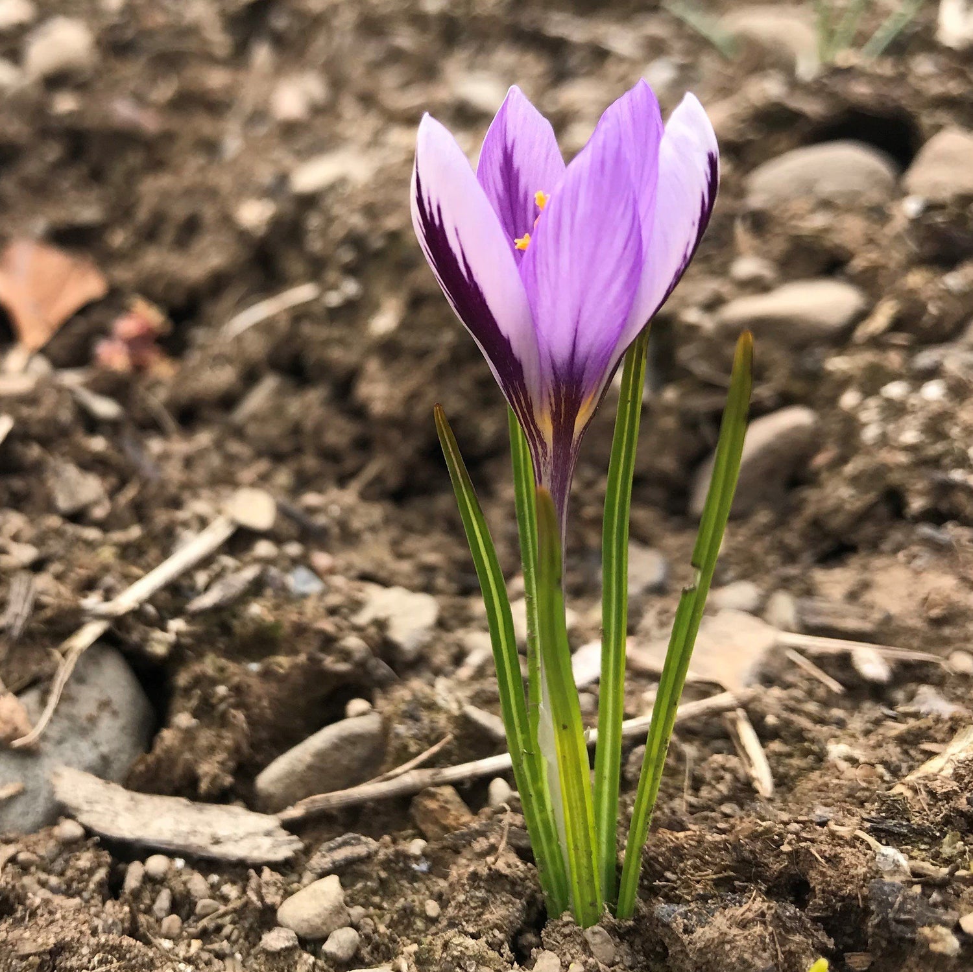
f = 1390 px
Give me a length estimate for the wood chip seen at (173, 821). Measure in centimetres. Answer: 2.9
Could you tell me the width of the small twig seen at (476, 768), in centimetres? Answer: 0.2
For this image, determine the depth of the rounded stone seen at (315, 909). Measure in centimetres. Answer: 15.1
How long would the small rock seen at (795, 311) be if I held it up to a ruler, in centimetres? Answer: 2.4
